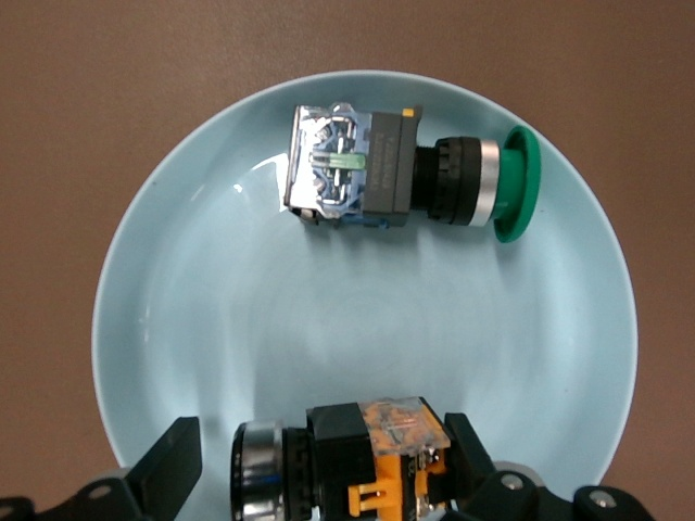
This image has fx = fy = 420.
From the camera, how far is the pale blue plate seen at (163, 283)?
0.156 meters
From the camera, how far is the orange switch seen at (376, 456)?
0.121 meters
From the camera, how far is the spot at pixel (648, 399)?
0.160 meters
